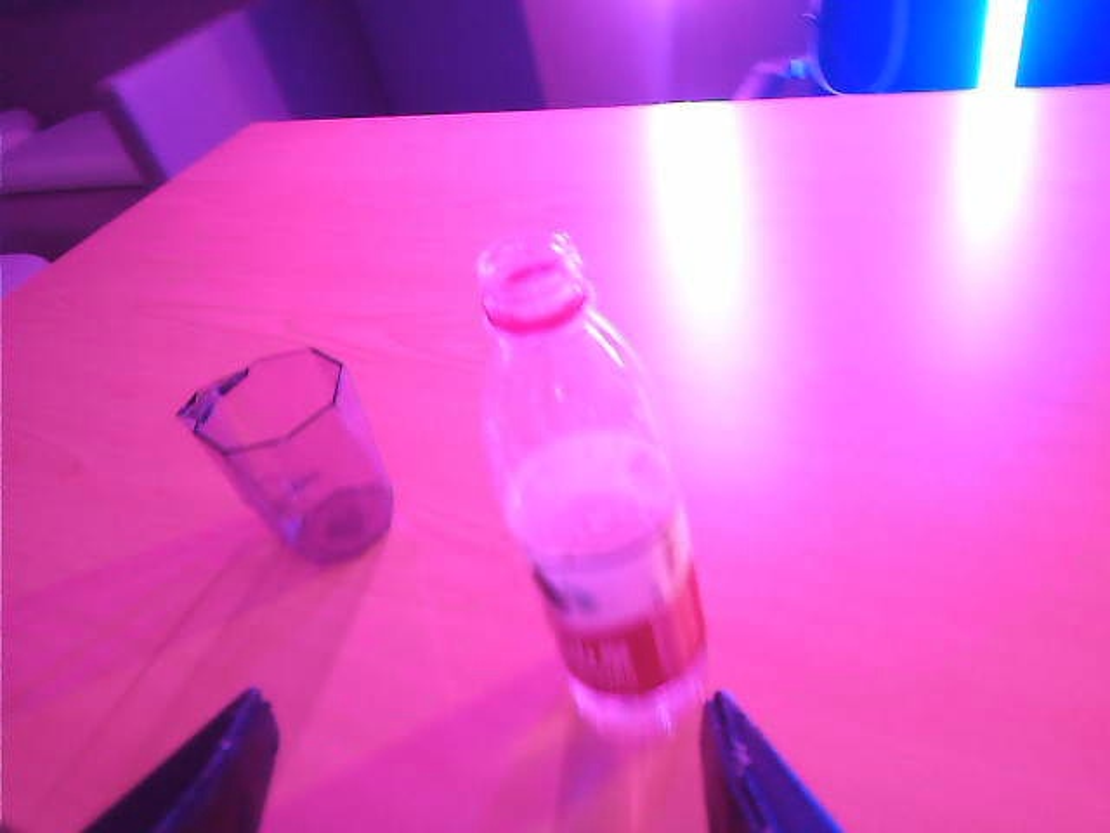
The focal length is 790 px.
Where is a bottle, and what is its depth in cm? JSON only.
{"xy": [583, 478], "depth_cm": 25.5}
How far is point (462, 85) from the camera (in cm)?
183.8
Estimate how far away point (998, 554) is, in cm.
38.3
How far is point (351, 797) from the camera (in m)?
0.354
